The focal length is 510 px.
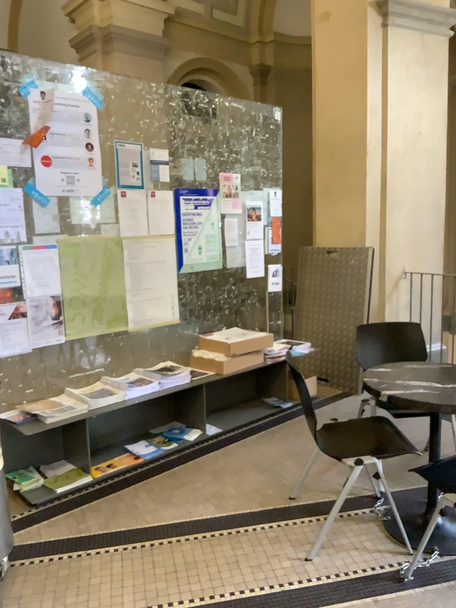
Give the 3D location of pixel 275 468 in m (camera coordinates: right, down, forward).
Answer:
(0.28, 0.98, 3.01)

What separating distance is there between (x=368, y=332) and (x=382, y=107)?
86.4 inches

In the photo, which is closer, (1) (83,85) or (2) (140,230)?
(1) (83,85)

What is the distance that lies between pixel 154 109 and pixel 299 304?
227 cm

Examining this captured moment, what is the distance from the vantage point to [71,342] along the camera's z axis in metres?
3.12

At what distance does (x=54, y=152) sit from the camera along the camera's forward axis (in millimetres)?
2928

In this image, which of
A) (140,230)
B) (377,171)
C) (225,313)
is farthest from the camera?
(377,171)

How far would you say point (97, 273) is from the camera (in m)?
3.20

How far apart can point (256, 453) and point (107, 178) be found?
1.98 m

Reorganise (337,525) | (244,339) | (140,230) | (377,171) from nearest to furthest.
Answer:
(337,525) < (140,230) < (244,339) < (377,171)

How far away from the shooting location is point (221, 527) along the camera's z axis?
242 centimetres

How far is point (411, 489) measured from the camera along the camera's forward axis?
2523 millimetres

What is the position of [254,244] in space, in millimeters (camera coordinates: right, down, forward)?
(206, -470, 4152)

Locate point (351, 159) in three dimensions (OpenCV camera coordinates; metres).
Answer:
(1.04, -1.22, 4.33)

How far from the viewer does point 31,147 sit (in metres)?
2.83

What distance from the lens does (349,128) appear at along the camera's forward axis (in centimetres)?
430

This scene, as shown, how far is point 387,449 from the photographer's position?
2184mm

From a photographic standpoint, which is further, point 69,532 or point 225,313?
point 225,313

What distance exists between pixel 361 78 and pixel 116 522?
3.76m

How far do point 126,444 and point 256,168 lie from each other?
2.32 meters

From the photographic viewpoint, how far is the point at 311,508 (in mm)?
2561

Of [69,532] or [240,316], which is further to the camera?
[240,316]

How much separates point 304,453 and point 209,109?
2494mm
